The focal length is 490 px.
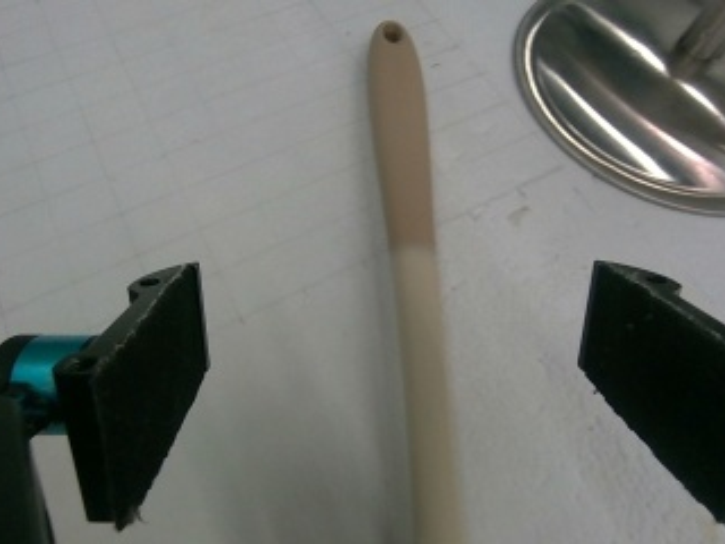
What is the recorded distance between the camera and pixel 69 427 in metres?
0.060

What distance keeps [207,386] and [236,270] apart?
0.042 meters

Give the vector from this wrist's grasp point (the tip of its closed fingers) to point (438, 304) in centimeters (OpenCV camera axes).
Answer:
(2.2, 0.5, 6.3)

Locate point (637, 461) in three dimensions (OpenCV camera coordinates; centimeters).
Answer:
(8.6, 6.0, 15.8)

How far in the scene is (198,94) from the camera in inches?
8.30

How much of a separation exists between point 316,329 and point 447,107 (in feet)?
0.381

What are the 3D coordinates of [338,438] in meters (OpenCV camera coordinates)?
(-0.008, 0.052, 0.154)

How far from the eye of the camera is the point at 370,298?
0.175m

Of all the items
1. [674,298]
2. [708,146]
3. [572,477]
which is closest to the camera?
[674,298]

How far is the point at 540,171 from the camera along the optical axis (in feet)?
0.672

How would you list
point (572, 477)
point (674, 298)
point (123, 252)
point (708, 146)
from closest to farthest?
point (674, 298) < point (572, 477) < point (123, 252) < point (708, 146)

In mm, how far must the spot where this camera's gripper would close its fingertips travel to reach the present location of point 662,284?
54

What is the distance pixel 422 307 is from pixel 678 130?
0.135m

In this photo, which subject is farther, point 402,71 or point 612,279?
point 402,71

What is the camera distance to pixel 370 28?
0.236m

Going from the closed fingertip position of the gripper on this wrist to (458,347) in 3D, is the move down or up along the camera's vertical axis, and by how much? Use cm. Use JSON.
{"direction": "down", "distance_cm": 2.0}

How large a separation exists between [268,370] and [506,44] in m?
0.189

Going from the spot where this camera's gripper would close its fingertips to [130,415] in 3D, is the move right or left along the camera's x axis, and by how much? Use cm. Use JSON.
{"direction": "left", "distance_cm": 3.7}

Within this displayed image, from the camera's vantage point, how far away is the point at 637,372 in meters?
0.086

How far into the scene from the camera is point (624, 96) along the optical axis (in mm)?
217

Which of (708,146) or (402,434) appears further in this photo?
(708,146)

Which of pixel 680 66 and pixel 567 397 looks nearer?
pixel 567 397

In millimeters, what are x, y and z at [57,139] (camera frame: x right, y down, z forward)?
(-125, -54, 196)

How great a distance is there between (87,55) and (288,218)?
0.419 ft

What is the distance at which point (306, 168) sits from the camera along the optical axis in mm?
197

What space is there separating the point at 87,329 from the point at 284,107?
0.388 feet

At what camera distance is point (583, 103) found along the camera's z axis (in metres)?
0.218
